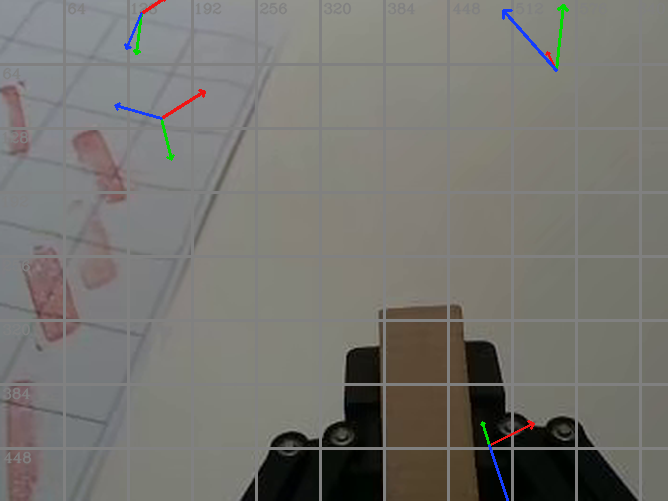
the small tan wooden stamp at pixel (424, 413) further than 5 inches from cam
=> yes
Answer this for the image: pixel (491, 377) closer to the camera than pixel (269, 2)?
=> yes
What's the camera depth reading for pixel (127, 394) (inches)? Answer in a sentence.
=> The z-distance from the camera to pixel (127, 394) is 10.4 inches.
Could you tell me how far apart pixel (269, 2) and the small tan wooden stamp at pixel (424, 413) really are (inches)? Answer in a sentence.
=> The straight-line distance between pixel (269, 2) and the small tan wooden stamp at pixel (424, 413) is 10.7 inches.
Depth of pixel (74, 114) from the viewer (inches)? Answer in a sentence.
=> Pixel (74, 114) has a depth from the camera of 12.9 inches.
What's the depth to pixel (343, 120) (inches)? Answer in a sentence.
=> Seen from the camera, pixel (343, 120) lies at a depth of 13.2 inches.
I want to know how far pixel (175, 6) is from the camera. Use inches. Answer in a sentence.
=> The estimated depth of pixel (175, 6) from the camera is 14.4 inches.
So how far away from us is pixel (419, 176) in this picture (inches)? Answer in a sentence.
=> Along the camera's viewing axis, pixel (419, 176) is 12.7 inches out.
